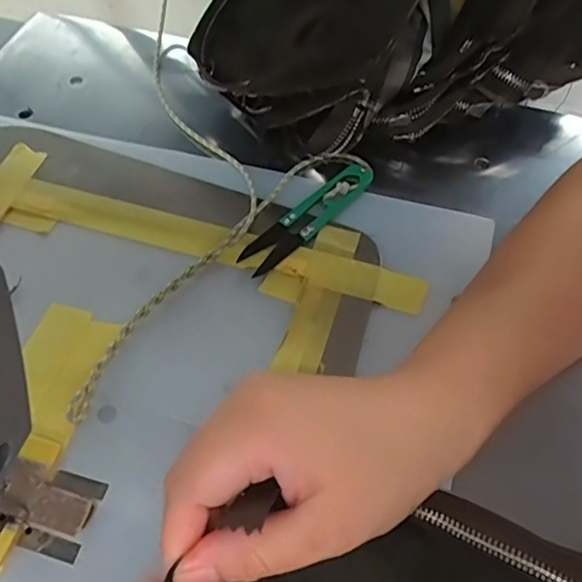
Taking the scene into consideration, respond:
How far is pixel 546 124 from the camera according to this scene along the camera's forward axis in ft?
1.29

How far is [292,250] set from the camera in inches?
12.77

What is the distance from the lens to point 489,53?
12.56 inches

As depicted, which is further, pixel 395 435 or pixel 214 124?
pixel 214 124

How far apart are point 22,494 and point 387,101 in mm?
280

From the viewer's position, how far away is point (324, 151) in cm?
35.1

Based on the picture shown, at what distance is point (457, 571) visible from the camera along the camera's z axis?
0.730 feet

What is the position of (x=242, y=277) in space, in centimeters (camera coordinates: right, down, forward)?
(-2.7, -0.7, 31.4)

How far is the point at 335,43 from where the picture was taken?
30.2 centimetres

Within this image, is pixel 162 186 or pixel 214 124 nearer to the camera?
pixel 162 186

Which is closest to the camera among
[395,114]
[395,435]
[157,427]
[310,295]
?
[395,435]

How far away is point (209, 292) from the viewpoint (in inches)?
12.20

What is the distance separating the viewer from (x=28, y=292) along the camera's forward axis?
307 mm

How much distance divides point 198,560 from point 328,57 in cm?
25.4

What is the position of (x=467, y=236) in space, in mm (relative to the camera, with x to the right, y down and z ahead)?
(109, -34, 340)

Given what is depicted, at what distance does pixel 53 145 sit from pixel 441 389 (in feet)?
0.98

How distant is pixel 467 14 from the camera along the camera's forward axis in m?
0.32

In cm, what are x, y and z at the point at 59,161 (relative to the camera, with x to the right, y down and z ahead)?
(-15.3, -8.5, 36.3)

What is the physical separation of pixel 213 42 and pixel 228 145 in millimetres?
70

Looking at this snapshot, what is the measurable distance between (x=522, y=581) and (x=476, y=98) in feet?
0.94

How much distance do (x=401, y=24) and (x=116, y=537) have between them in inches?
11.80

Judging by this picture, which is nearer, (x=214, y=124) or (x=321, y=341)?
(x=321, y=341)

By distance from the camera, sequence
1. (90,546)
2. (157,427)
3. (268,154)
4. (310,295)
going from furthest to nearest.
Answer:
(268,154) > (310,295) > (157,427) > (90,546)
